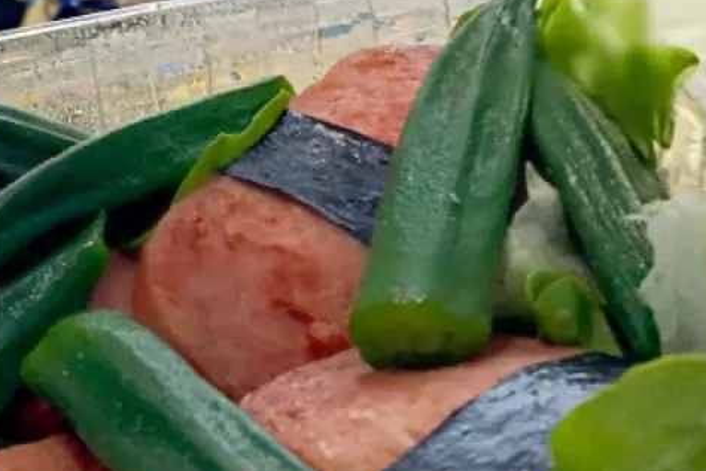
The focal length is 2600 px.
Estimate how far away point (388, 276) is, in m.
0.444
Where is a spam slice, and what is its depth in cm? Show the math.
Pixel: (271, 246)
Edge pixels: (195, 364), (413, 48)
Apparent span = sqrt((413 - 195)^2 + (364 - 48)^2) = 384 px
Physical span: about 6.8 cm
Depth = focal length * physical span / apparent span = 2600 * 6.8 / 384 = 46.0 cm
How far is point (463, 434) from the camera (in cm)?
42.5
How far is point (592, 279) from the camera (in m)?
0.456
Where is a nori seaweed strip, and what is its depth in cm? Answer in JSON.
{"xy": [505, 459], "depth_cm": 42.1}
